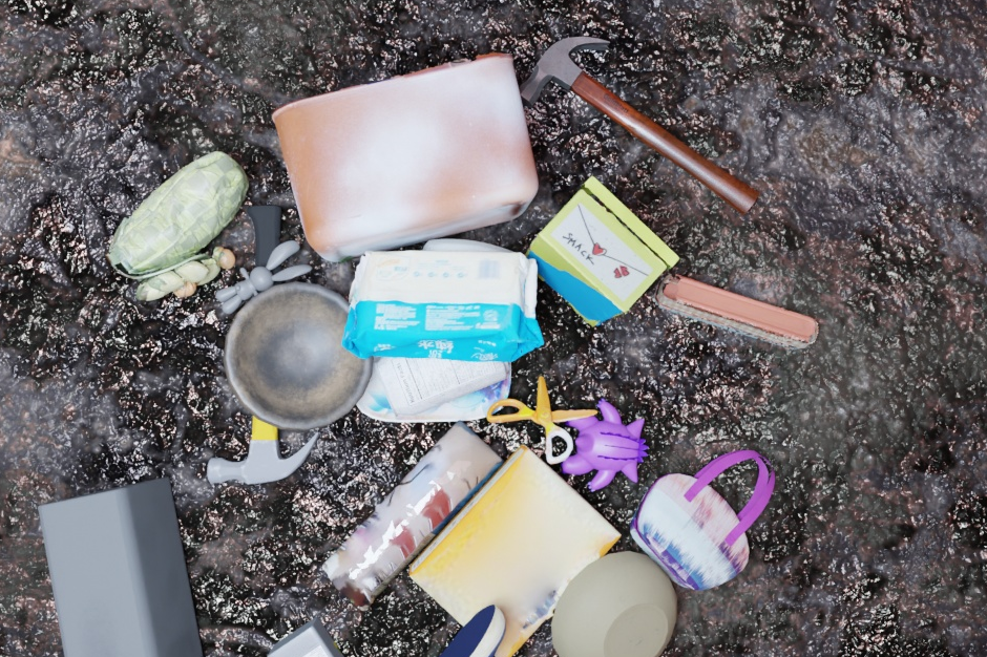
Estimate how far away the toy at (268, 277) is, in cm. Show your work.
Opposite edges: (215, 296), (299, 250)
Actual size ≈ 10.8 cm
Apparent size = √((299 − 215)² + (296 − 250)²) = 96 px
Focal length ≈ 960 px
Depth = focal length × actual size / apparent size = 960 × 10.8 / 96 = 108.0 cm
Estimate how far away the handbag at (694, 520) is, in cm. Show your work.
Opposite edges: (633, 516), (758, 516)
Actual size ≈ 14.2 cm
Apparent size = 758 − 633 = 125 px
Depth = focal length × actual size / apparent size = 960 × 14.2 / 125 = 109.1 cm
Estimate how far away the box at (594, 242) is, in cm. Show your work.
Opposite edges: (556, 213), (640, 297)
Actual size ≈ 12.6 cm
Apparent size = √((640 − 556)² + (297 − 213)²) = 119 px
Depth = focal length × actual size / apparent size = 960 × 12.6 / 119 = 101.6 cm
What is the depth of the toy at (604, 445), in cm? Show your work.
Opposite edges: (599, 399), (599, 489)
Actual size ≈ 10.2 cm
Apparent size = 489 − 399 = 90 px
Depth = focal length × actual size / apparent size = 960 × 10.2 / 90 = 108.8 cm
